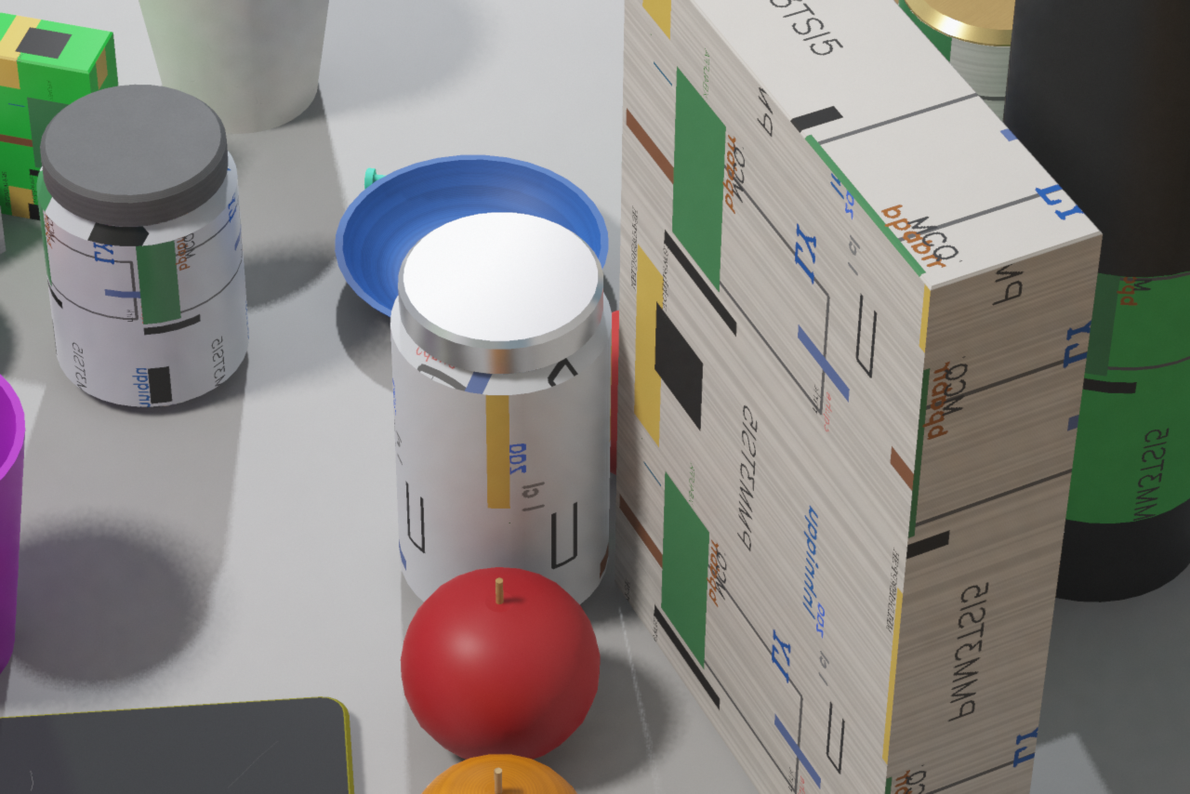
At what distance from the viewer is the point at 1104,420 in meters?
1.31

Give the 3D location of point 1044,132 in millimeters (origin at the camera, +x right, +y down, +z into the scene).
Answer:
(146, -86, 1241)

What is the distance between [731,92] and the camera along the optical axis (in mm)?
1137

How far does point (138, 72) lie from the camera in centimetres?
158.6

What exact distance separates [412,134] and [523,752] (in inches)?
14.17

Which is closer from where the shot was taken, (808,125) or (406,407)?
(808,125)

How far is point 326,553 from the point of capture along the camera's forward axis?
4.534ft

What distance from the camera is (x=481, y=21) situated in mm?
1613

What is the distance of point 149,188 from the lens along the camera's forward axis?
1368 mm

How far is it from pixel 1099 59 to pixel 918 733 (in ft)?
0.73

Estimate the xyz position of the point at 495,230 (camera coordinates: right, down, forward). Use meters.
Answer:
(-0.034, -0.057, 1.301)

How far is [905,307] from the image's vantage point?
1068mm

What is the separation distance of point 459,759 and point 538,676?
5.9 centimetres

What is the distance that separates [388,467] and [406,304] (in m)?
0.15

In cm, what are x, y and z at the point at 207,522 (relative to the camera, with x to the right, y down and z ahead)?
(-14.2, 4.6, 139.3)

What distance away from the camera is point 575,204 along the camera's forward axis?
4.923 ft

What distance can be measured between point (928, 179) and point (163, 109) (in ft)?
1.34

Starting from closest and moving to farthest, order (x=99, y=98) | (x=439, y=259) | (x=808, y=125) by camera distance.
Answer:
(x=808, y=125)
(x=439, y=259)
(x=99, y=98)

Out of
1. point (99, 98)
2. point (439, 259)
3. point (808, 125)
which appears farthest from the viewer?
point (99, 98)

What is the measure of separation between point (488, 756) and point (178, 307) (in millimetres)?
248

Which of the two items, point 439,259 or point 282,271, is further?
point 282,271

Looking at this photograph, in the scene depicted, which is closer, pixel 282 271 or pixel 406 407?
pixel 406 407

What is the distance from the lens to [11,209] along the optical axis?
4.971 ft
